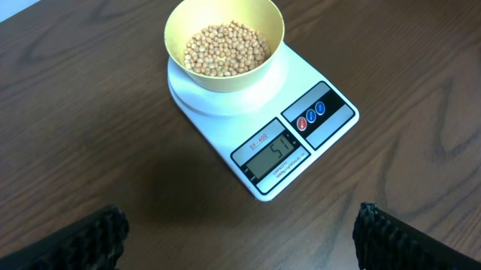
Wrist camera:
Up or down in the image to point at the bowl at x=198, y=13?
up
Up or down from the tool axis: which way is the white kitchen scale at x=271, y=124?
down
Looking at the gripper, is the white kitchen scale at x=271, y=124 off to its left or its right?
right
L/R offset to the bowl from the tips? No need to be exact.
49 mm left
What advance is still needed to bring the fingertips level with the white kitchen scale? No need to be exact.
173 mm
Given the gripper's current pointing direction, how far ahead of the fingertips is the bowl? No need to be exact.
231 mm
